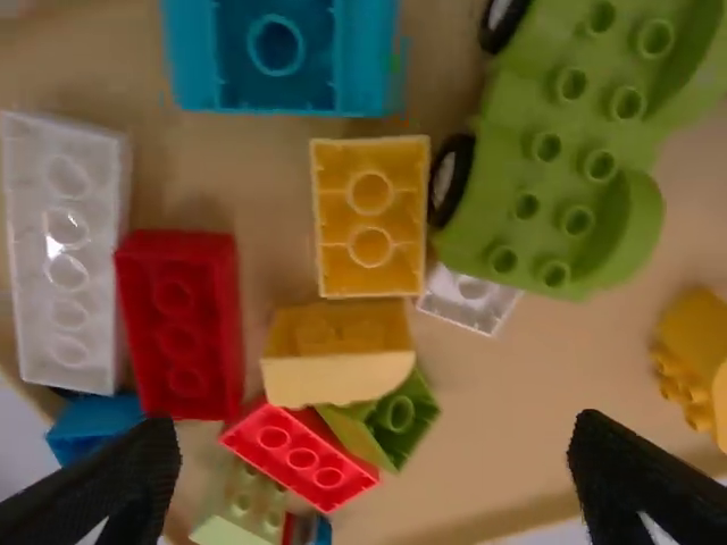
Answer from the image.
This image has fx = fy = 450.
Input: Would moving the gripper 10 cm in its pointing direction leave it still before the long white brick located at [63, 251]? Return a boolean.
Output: False
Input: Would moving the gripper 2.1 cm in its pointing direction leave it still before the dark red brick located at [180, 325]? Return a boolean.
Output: True
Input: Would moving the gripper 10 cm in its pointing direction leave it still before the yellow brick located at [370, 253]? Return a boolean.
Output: False
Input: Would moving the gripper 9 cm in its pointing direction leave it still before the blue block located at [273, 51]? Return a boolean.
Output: False
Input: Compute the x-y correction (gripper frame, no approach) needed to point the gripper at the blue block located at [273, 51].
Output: 2.6 cm to the left and 7.5 cm up
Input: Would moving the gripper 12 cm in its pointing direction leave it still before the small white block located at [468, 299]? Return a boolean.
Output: False
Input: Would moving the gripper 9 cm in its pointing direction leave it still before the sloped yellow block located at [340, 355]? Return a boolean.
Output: False
